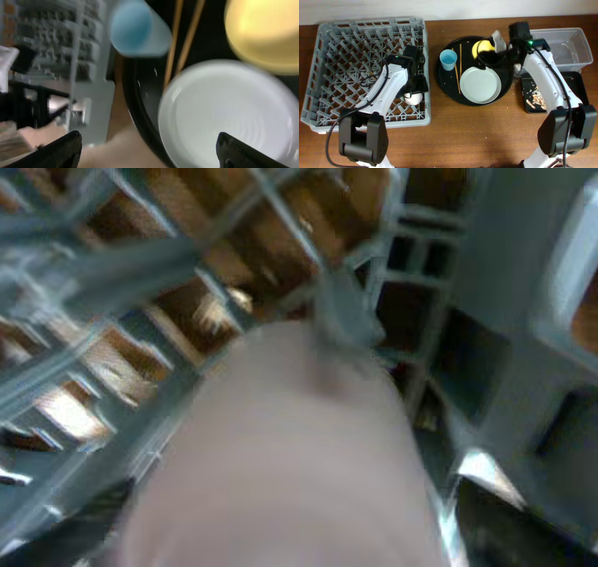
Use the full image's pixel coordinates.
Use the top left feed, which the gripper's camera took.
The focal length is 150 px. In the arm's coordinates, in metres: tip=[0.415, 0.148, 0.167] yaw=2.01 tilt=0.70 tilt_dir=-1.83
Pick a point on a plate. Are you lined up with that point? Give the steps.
Plate: at (229, 112)
Where the gripper would land if lowered straight down: (207, 106)
Gap right in the image ≈ 0.031 m
Gap up in the image ≈ -0.006 m
Image right, in the arm's axes = (cos(yaw), sin(yaw)) = (cos(2.01), sin(2.01)) = (-0.425, 0.905)
Image up, in the arm's axes = (-sin(yaw), cos(yaw)) = (-0.905, -0.425)
Move = gap right * image right + gap up * image up = 0.031 * (-0.425, 0.905) + (-0.006) * (-0.905, -0.425) = (-0.008, 0.031) m
Goal = tip + move = (0.415, 0.148) + (-0.008, 0.031) = (0.407, 0.179) m
Length of the move = sqrt((-0.008)^2 + 0.031^2) = 0.032 m
Lined up (within 0.02 m)? 0.032 >= 0.02, so no
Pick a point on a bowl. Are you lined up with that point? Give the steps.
Bowl: at (261, 32)
Where the gripper would land if lowered straight down: (207, 106)
Gap right in the image ≈ 0.068 m
Gap up in the image ≈ 0.102 m
Image right, in the arm's axes = (cos(yaw), sin(yaw)) = (cos(2.01), sin(2.01)) = (-0.425, 0.905)
Image up, in the arm's axes = (-sin(yaw), cos(yaw)) = (-0.905, -0.425)
Move = gap right * image right + gap up * image up = 0.068 * (-0.425, 0.905) + 0.102 * (-0.905, -0.425) = (-0.121, 0.018) m
Goal = tip + move = (0.415, 0.148) + (-0.121, 0.018) = (0.294, 0.166) m
Length of the move = sqrt((-0.121)^2 + 0.018^2) = 0.122 m
Lined up (within 0.02 m)? 0.122 >= 0.02, so no
